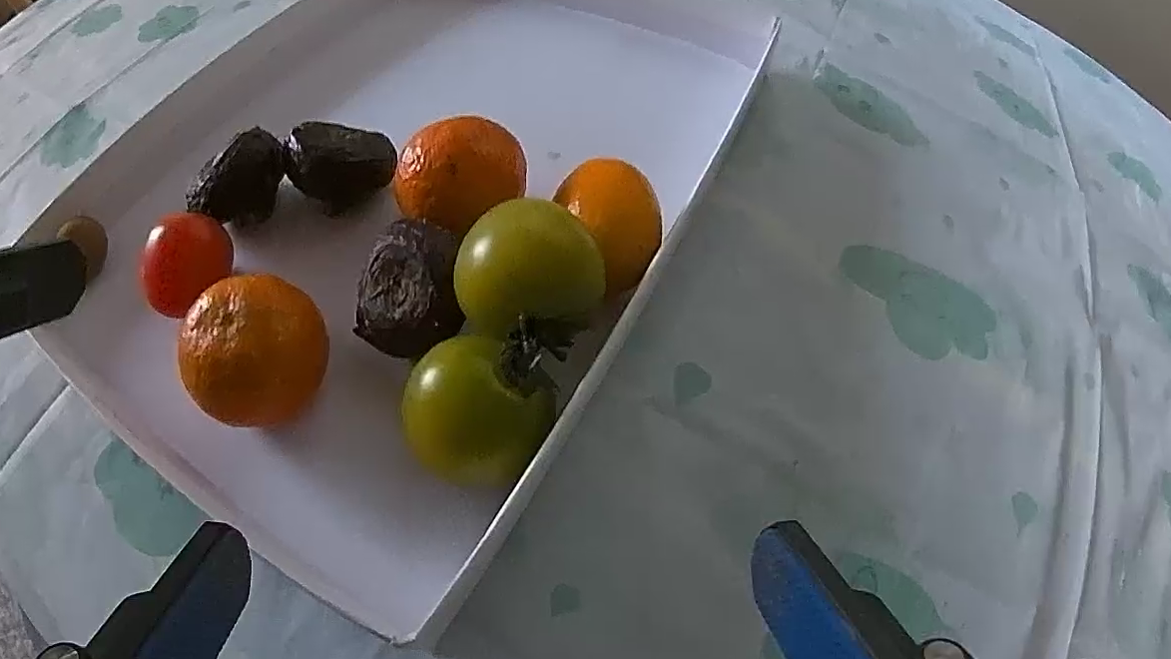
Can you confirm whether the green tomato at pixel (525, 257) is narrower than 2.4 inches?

Yes

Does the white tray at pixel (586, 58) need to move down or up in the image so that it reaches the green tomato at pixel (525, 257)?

Down

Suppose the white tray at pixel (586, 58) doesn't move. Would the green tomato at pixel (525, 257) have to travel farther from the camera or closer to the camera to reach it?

Farther

